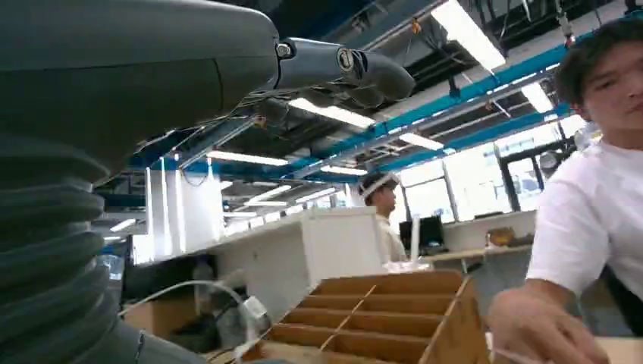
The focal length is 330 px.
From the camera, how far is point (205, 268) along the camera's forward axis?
1.02 meters

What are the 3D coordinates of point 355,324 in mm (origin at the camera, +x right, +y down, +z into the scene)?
(32, 128, 301)

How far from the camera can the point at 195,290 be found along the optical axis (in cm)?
105.5

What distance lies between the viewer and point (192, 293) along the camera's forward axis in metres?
1.05

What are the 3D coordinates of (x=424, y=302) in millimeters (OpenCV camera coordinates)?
(89, 102, 282)

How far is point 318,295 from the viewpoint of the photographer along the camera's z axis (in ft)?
1.24

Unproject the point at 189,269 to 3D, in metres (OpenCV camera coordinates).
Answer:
(-0.412, 0.269, 1.038)

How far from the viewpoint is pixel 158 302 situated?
100.1 cm

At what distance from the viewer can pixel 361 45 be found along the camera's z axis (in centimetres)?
271.9

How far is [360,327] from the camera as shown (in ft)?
0.98

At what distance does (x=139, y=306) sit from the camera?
1.06 m

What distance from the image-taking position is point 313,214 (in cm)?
54.8

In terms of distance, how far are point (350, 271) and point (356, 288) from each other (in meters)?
0.22
